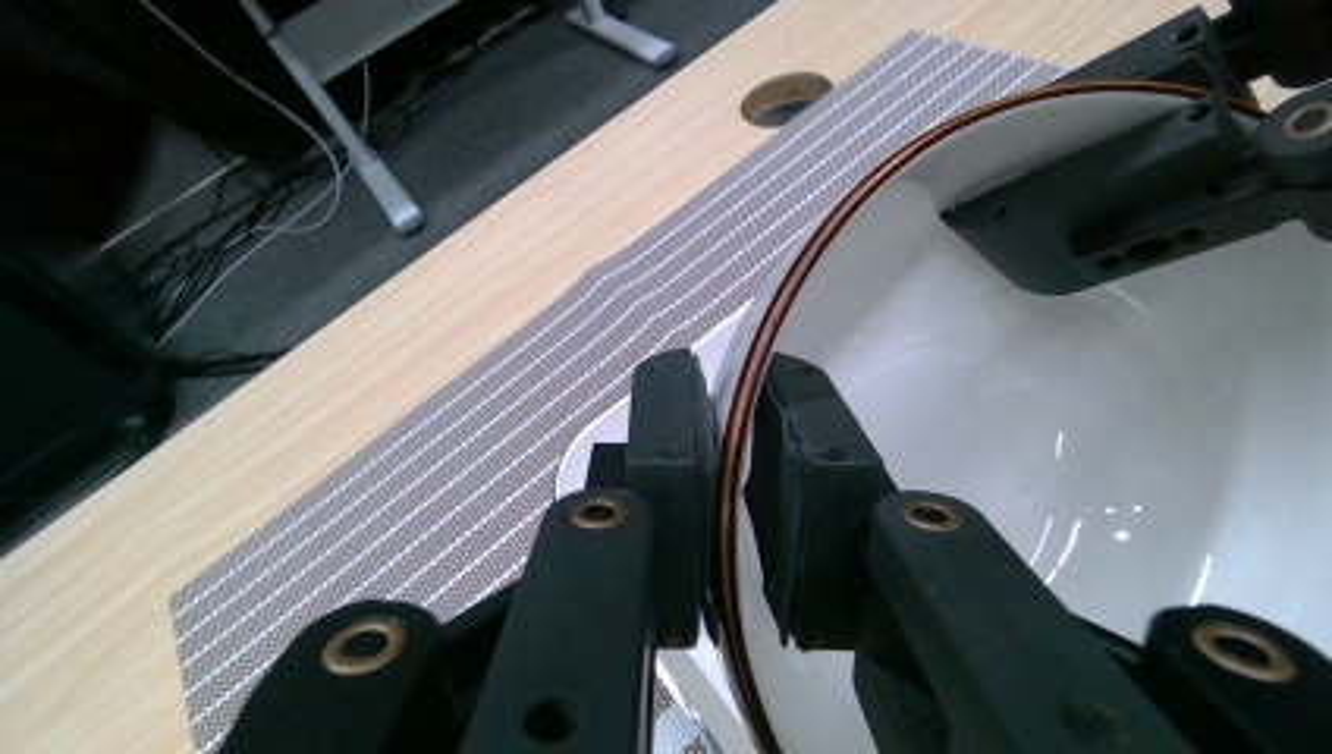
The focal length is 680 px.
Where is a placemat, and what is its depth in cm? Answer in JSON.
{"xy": [409, 529], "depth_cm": 26.4}
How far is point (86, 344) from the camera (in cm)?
122.7
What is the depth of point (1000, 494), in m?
0.139
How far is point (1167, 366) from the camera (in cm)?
12.7
